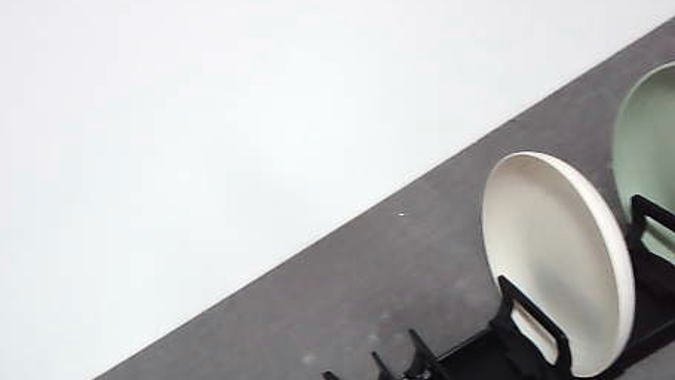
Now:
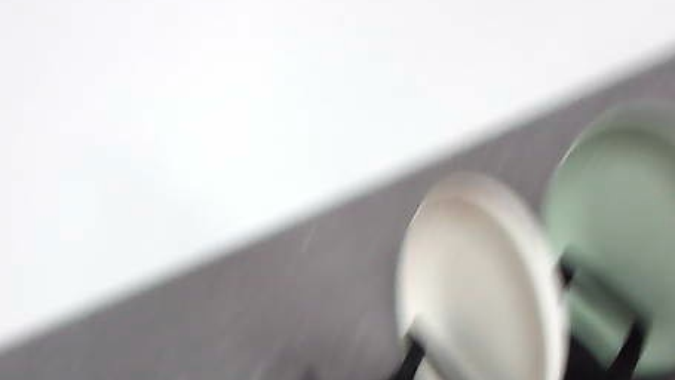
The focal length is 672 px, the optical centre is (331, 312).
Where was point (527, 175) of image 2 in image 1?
[606, 117]
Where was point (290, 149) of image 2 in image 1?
[374, 131]
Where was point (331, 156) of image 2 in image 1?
[414, 131]
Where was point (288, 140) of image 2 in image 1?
[372, 124]
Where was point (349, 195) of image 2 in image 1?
[435, 163]
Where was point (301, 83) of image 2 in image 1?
[377, 71]
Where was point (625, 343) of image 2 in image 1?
out of view
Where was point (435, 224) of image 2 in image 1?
[509, 184]
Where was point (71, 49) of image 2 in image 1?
[179, 82]
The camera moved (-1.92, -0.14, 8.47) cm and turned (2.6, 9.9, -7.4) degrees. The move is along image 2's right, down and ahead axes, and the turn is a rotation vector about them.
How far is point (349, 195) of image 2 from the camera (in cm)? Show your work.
In image 1: (435, 163)
Lens distortion: small
Without the rotation = (435, 163) rotated by (-2.6, -9.9, 7.4) degrees = (334, 203)
Disparity in x = 334 - 349 = -15 px
Pixels from centre = 334 - 331 = 3 px
Depth = (focal length × move right - pixels from centre × move ahead) / disparity = (672 × (-1.92) - 3 × 8.47) / (-15) = (-1290.24 - 25.41) / (-15) = -1315.65 / (-15) = 87.7 cm
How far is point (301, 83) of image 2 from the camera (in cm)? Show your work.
In image 1: (377, 71)
Lens distortion: small
Without the rotation = (377, 71) rotated by (-2.6, -9.9, 7.4) degrees = (289, 105)
Disparity in y = 105 - 83 = 22 px
Pixels from centre = 105 - 312 = -207 px
Depth = (focal length × move down - pixels from centre × move ahead) / disparity = (672 × (-0.14) - (-207) × 8.47) / 22 = (-94.08 - (-1753.29)) / 22 = 1659.21 / 22 = 75.4 cm
